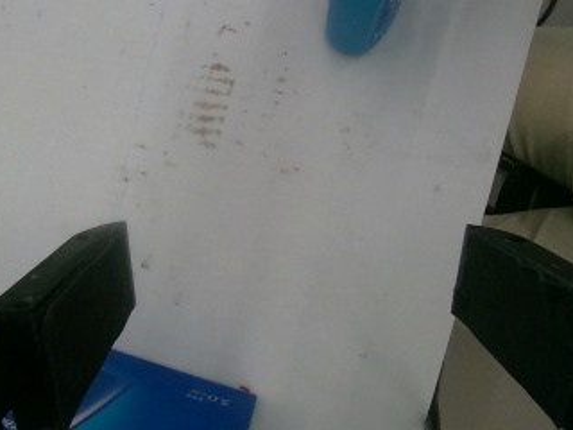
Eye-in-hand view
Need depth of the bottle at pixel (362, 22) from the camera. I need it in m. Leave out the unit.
0.275

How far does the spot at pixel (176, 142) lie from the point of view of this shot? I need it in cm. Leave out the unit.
32.8

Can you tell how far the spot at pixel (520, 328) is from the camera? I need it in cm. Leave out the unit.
7.5

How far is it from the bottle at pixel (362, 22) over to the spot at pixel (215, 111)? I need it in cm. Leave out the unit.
13.3

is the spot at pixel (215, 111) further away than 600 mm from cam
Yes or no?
No.

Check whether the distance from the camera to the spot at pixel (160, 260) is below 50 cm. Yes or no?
Yes.

